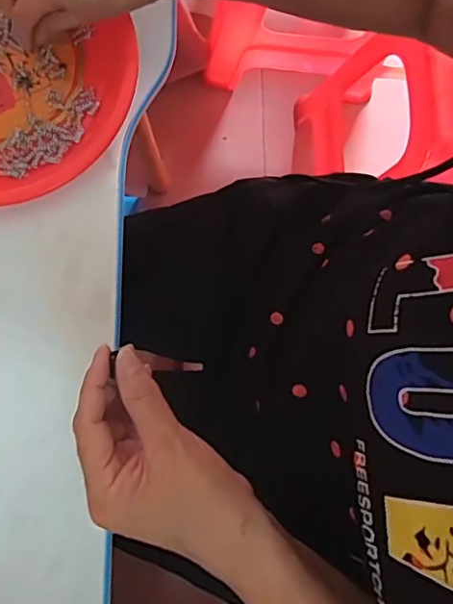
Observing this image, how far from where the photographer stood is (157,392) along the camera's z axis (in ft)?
1.066

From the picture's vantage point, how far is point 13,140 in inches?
16.16

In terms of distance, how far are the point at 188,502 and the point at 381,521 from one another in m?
0.093

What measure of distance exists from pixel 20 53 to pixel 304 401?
1.138ft

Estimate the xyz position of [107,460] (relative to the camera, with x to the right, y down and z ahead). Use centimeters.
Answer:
(-6.7, 8.1, 31.5)

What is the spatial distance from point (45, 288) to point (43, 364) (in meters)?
0.056

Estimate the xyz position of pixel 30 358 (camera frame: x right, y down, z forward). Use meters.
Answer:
(-0.148, 0.040, 0.411)

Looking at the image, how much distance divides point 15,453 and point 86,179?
0.677 ft

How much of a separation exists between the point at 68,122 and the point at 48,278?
0.126 m

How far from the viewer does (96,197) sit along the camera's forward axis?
0.420 meters

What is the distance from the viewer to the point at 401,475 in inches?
11.29

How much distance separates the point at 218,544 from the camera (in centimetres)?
31.9

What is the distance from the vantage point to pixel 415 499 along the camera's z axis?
0.282 m

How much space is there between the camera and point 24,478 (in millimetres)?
412

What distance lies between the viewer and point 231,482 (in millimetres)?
325

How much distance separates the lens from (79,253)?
417 mm

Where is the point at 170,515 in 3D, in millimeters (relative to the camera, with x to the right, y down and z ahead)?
(-32, 105, 314)
